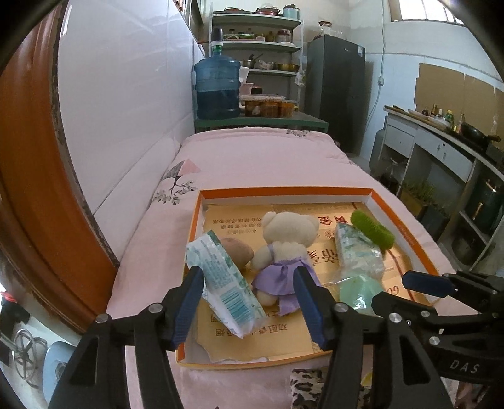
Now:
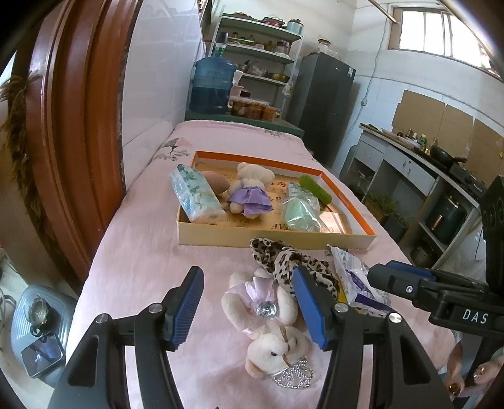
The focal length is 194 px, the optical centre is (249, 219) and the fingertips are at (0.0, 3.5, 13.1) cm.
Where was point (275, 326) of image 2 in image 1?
out of view
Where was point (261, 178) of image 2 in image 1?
[300, 239]
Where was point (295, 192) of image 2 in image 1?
[350, 247]
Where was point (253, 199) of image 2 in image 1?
[292, 286]
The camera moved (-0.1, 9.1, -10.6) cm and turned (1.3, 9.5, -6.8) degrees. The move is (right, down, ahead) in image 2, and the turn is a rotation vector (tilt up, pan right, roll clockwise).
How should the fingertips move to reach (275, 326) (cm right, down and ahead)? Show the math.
Same point in image 1: out of view, so can't triangulate
Depth by eye ≈ 13.6 cm
Right of the camera ≈ 2.0 cm
Down from the camera ≈ 8.5 cm
Offset = (right, down, depth) - fingertips = (2.0, 8.5, 13.6) - (0.0, 3.5, 13.1) = (2.0, 5.0, 0.5) cm
Between the fingers? no
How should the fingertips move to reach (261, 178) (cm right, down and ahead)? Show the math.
Same point in image 1: (300, 239)
Lens distortion: small
Corrected for the turn = (300, 239) rotated by (-1.3, -9.5, 6.8) degrees = (264, 247)
Shift in y = 247 - 178 = 69 px
Pixels from centre = 247 - 219 = 28 px
Depth = (focal length * move down - pixels from centre * move ahead) / shift = (194 * 9.1 - 28 * (-10.6)) / 69 = (1765.4 - (-296.8)) / 69 = 2062.2 / 69 = 29.9 cm
Right of the camera = (x - centre x) * depth / focal length = (261 - 249) * 29.9 / 194 = 1.8 cm
Down from the camera = (y - centre y) * depth / focal length = (178 - 219) * 29.9 / 194 = -6.3 cm
Offset = (right, down, depth) - fingertips = (1.8, -6.3, 29.9) - (0.0, 3.5, 13.1) = (1.8, -9.8, 16.8) cm
Between the fingers? no
